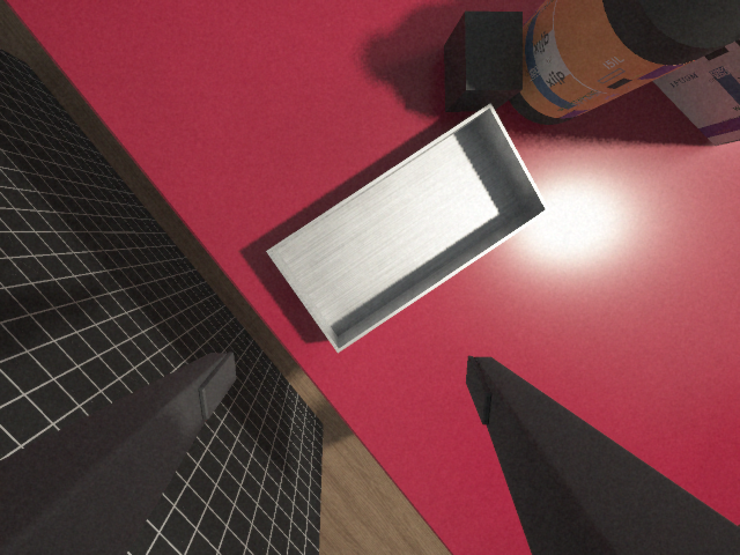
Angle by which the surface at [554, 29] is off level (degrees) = 90°
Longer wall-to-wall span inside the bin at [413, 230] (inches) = 6.1 inches
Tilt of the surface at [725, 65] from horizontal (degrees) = 90°
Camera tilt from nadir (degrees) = 9°
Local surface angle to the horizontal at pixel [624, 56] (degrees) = 90°
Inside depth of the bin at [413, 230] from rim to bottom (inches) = 1.1 inches
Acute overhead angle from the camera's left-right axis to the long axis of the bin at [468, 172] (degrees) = 33°
